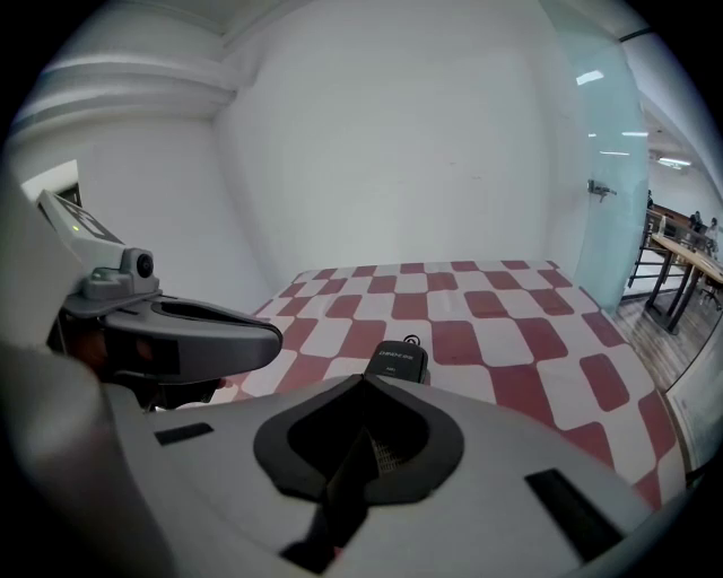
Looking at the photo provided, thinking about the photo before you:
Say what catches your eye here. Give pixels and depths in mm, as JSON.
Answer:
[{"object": "red-and-white checked cloth", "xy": [486, 301], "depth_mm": 272}, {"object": "desk telephone", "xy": [395, 361], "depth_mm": 149}]

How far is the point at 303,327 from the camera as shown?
0.32 m

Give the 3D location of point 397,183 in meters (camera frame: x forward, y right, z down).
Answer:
(0.812, 0.177, -0.565)

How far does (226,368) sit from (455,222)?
1049 mm

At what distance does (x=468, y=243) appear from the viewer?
2.876 feet

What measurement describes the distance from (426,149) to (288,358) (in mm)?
1022

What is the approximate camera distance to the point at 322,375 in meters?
0.22

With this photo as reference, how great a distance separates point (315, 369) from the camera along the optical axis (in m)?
0.23

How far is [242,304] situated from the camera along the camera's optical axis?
119.0 cm

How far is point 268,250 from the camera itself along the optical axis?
1.24 meters

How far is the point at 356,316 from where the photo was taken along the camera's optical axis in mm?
319

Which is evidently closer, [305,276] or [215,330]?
[215,330]

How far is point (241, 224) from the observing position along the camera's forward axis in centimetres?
116.7

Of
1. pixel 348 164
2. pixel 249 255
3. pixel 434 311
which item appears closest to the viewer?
pixel 434 311

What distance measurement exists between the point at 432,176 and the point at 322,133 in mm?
644

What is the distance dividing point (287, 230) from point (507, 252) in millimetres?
1437

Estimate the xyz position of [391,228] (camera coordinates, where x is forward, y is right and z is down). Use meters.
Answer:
(0.950, 0.161, -0.355)

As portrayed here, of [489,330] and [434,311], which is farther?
[434,311]
